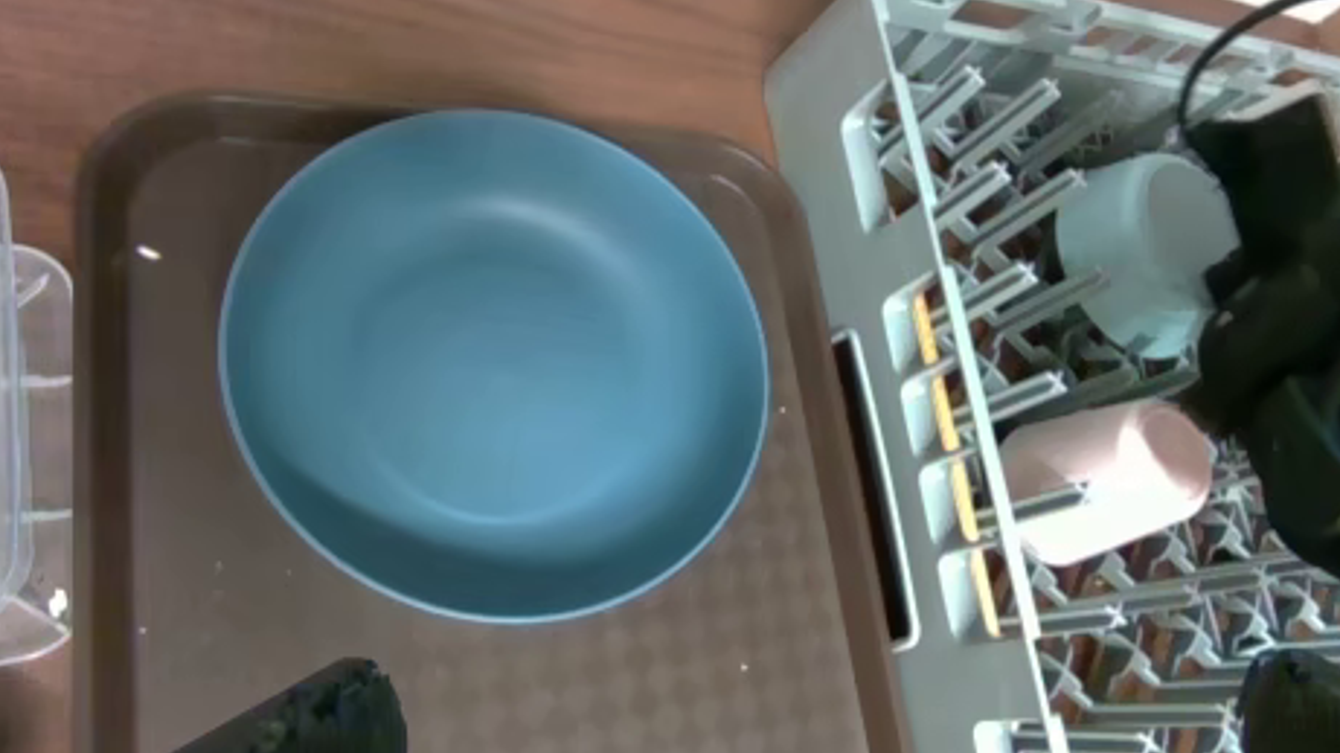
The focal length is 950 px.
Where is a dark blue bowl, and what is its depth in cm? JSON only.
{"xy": [495, 364], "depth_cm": 39.6}
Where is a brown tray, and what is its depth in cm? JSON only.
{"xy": [655, 745], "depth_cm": 38.4}
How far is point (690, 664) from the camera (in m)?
0.401
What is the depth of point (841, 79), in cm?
46.0
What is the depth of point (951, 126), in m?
0.550
